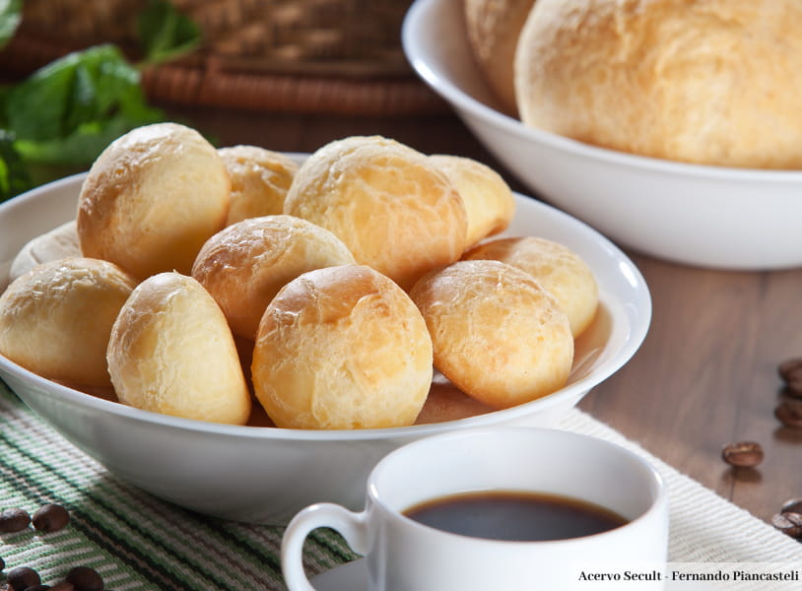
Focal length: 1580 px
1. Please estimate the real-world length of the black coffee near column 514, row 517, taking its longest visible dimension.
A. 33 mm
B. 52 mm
B
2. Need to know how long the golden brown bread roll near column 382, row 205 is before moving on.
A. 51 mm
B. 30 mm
A
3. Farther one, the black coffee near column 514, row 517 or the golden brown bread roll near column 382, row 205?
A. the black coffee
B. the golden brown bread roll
B
